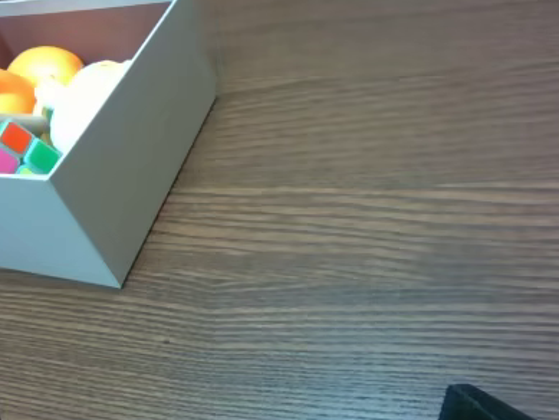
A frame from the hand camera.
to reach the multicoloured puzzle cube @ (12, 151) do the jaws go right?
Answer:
nope
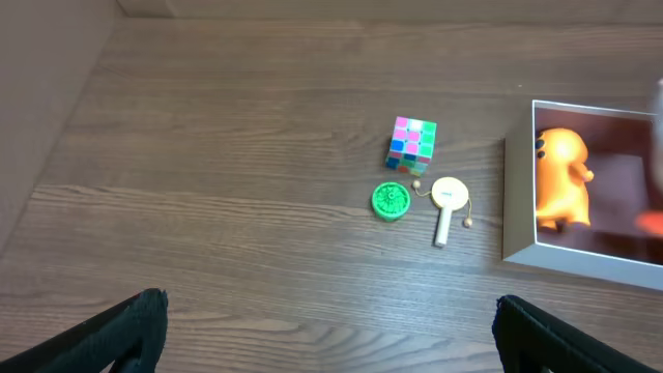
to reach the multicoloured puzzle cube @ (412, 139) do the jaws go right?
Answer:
yep
